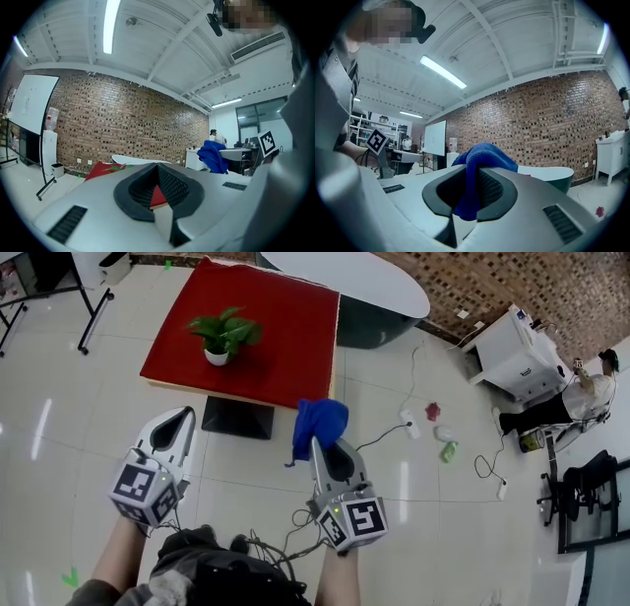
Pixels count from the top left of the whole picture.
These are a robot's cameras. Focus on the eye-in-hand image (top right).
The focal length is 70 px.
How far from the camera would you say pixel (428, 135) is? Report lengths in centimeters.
Its depth is about 272.5cm.

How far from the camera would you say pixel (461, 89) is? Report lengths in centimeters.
Its depth is about 301.7cm.

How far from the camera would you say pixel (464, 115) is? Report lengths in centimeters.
Its depth is about 314.8cm.

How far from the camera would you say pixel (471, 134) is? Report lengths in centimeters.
Its depth is about 268.8cm.

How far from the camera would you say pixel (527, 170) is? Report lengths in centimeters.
Its depth is about 118.4cm.

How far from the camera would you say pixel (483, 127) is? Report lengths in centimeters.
Its depth is about 241.7cm.

